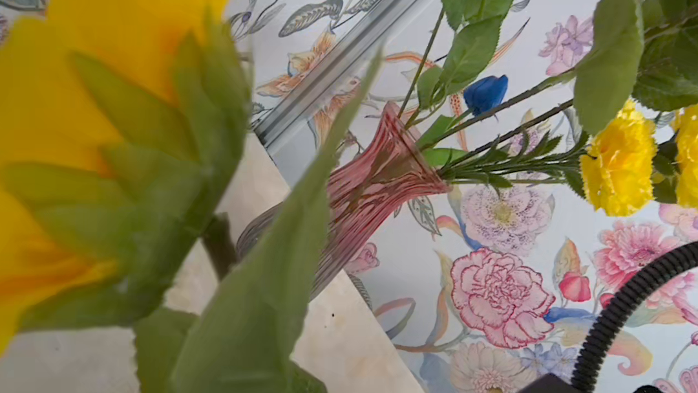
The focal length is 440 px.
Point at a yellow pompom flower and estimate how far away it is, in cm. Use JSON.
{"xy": [614, 164], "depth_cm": 26.3}
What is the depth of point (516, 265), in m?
0.654
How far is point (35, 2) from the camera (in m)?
0.305
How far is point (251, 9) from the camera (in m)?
0.462
